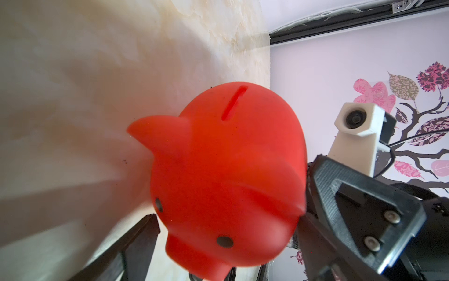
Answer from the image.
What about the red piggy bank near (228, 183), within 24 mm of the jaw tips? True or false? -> false
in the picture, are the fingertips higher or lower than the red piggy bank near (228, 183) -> lower
